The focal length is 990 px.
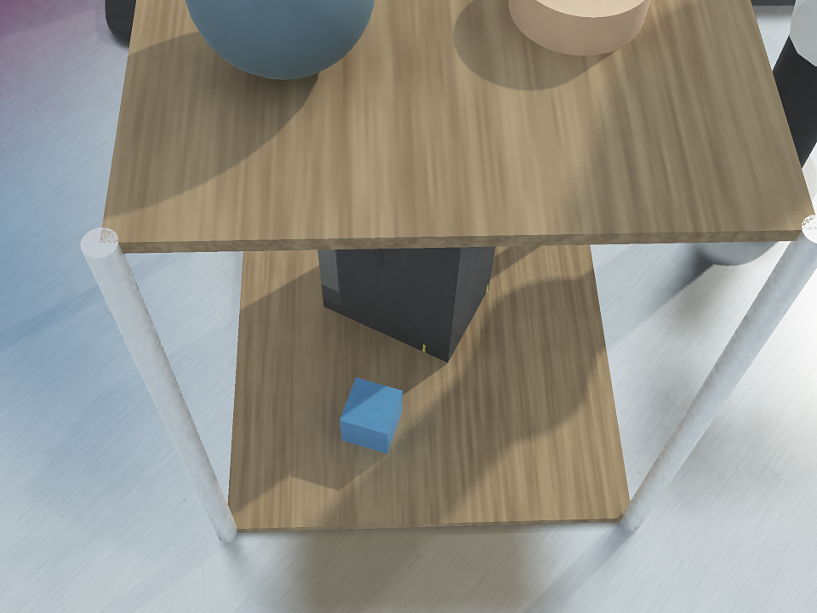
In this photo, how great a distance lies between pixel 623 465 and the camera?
604mm

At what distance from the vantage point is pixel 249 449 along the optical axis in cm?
60.5

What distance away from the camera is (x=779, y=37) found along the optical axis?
2.641ft

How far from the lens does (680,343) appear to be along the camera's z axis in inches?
25.85

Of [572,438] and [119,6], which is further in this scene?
[119,6]

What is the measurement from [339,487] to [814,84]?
14.71 inches

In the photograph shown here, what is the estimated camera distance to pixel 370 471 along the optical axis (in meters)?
0.60

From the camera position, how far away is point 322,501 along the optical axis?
1.933ft

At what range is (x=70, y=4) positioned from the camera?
80.9 cm

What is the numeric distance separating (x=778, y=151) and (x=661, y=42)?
63mm

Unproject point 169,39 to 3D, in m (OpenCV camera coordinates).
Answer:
(-0.090, -0.101, 0.373)

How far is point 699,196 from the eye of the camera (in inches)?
13.35

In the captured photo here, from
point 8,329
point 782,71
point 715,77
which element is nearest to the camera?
point 715,77

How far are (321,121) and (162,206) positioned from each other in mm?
64

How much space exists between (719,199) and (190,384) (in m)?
0.40

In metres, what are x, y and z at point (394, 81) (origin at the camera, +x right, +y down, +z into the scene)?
(-0.005, -0.083, 0.364)

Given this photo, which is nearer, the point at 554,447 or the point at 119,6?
the point at 554,447
